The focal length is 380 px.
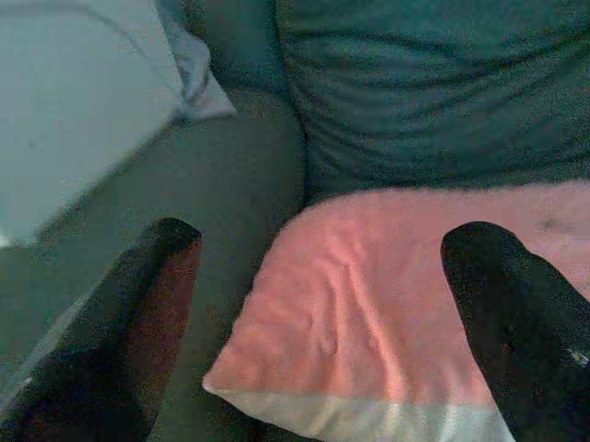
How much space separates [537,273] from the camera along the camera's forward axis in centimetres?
6.9

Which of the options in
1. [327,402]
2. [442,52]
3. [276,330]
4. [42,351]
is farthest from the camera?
[442,52]

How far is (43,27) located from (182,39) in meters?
0.280

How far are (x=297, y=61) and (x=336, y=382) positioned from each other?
0.486 metres

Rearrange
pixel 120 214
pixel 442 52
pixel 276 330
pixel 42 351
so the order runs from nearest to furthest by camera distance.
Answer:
pixel 42 351
pixel 276 330
pixel 120 214
pixel 442 52

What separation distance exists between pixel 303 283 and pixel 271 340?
1.86 inches

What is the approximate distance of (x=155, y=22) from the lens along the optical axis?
433 mm

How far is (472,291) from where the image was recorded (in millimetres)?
85

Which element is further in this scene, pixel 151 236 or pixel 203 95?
pixel 203 95

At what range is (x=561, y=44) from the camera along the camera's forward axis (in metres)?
0.490

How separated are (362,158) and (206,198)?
11.18 inches

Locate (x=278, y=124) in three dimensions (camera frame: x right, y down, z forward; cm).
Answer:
(-2.6, -13.3, 52.0)

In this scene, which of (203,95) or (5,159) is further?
(203,95)

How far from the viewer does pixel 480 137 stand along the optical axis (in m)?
0.514

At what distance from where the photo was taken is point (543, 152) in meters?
0.522

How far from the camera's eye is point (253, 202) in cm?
37.1

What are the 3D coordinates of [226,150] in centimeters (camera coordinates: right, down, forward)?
(-7.8, -7.6, 40.7)

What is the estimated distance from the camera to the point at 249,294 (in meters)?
0.277

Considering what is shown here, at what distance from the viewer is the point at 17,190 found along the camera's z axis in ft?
0.847

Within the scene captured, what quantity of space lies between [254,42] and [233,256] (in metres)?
0.418

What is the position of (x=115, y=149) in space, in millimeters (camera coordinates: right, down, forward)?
(-174, -68, 356)

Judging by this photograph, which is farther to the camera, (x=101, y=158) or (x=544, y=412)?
(x=101, y=158)

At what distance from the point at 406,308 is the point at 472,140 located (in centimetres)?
38.4
